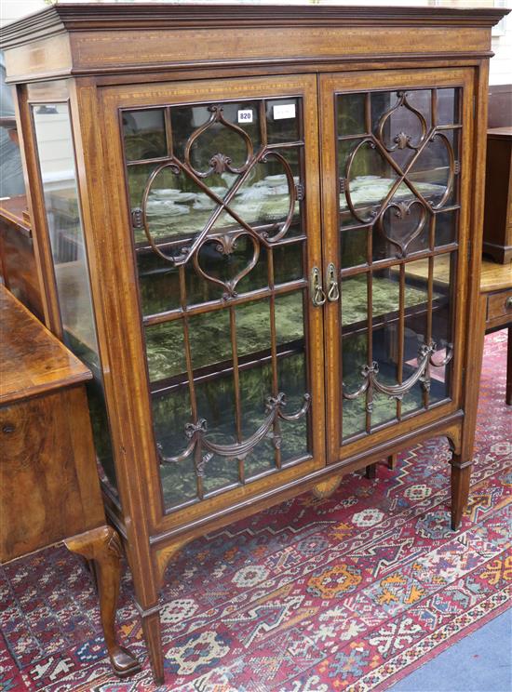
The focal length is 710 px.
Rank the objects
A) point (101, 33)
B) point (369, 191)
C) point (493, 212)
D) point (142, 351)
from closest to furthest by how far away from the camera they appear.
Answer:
point (101, 33)
point (142, 351)
point (369, 191)
point (493, 212)

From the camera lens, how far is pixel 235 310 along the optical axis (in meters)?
1.61

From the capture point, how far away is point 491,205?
2.51 meters

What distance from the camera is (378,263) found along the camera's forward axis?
1.79m

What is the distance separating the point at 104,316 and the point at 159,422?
0.30 metres

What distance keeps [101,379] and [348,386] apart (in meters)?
0.69

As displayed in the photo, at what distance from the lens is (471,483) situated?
2.49m

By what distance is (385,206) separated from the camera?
69.6 inches

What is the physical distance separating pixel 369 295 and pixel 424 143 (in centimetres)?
40

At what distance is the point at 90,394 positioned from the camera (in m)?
1.62

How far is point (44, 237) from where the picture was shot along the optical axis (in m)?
1.63

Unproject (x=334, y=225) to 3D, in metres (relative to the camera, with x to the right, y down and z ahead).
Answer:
(0.19, -0.29, 1.67)

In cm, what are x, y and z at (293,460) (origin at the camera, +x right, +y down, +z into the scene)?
(10, 29, 181)

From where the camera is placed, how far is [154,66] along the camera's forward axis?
133 cm

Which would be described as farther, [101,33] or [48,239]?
[48,239]

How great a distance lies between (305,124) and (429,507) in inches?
54.7

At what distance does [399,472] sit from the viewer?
2590 mm

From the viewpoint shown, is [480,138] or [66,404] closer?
[66,404]

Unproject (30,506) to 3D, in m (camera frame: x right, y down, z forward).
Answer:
(-0.47, 0.34, 1.48)

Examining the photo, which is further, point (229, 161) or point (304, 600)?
point (304, 600)

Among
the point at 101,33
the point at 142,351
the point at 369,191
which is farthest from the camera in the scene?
the point at 369,191

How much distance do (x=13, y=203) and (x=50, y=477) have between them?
3.64 ft

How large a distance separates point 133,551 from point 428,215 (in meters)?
1.13
